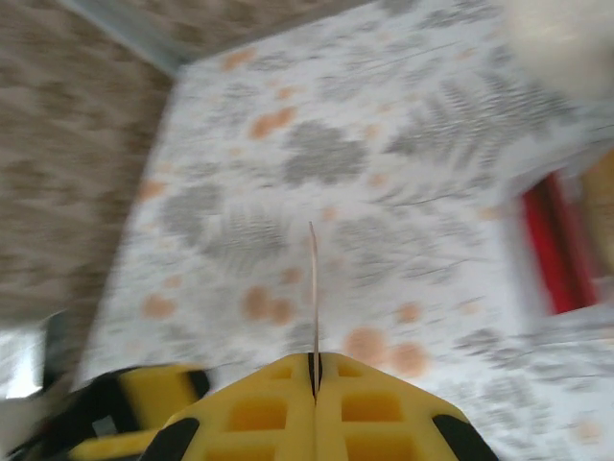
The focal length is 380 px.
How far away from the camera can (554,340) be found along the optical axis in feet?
0.82

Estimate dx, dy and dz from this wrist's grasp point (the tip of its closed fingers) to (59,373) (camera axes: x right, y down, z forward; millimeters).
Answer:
(-149, 49, 125)

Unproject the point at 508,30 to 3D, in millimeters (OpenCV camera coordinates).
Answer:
(149, -149, 277)

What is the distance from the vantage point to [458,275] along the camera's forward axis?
0.30 m

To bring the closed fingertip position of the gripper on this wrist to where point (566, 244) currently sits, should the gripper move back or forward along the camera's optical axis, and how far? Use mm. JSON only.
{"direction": "forward", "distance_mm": 132}

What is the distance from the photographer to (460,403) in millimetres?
273

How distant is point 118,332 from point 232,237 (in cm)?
27.5

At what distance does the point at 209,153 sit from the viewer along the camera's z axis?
1.878 feet

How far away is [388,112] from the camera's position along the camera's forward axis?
1.272ft

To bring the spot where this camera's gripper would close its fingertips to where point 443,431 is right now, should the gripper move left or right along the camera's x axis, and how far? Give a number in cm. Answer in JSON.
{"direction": "right", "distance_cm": 2.0}

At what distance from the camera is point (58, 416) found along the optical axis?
0.696 ft

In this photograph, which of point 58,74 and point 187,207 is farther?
point 58,74

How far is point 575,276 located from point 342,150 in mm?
254

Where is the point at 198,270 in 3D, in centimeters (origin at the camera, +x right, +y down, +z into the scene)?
(-15.1, 5.4, 50.7)

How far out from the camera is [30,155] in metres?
0.60

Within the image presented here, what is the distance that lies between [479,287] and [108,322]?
0.58 metres

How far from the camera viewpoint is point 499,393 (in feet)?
0.85

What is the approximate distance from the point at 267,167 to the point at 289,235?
0.354 feet

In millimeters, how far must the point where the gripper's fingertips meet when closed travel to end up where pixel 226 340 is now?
370

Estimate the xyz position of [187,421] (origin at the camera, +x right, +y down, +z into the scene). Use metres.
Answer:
(-0.020, 0.032, 0.062)

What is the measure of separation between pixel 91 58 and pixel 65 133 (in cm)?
14.1

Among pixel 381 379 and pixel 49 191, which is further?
pixel 49 191

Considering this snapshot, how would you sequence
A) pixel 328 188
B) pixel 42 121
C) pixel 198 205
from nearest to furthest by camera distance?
1. pixel 328 188
2. pixel 198 205
3. pixel 42 121

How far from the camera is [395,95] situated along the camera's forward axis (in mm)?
388

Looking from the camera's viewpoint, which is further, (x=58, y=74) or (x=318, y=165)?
(x=58, y=74)

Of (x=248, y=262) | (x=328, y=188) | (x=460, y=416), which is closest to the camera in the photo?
(x=460, y=416)

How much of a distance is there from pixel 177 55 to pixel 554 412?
2.589 feet
